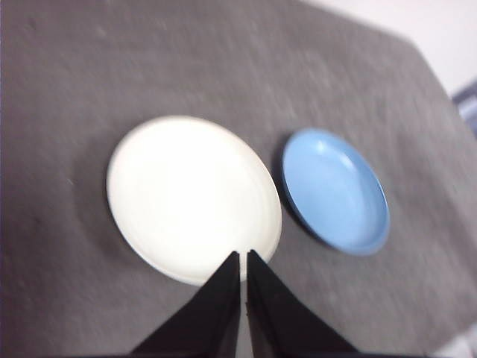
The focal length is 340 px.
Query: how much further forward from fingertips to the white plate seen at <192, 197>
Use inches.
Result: 9.8 inches
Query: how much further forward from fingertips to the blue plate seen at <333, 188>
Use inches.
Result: 15.1 inches
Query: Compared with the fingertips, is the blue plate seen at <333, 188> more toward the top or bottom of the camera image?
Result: Top
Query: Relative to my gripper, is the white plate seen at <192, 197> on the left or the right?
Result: Left
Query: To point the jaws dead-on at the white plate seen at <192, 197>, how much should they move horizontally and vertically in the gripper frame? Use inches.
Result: 2.4 inches left; 3.3 inches down
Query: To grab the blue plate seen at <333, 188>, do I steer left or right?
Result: Right
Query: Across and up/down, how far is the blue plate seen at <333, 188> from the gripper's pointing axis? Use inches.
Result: 5.4 inches right; 5.0 inches down
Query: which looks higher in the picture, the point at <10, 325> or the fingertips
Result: The fingertips
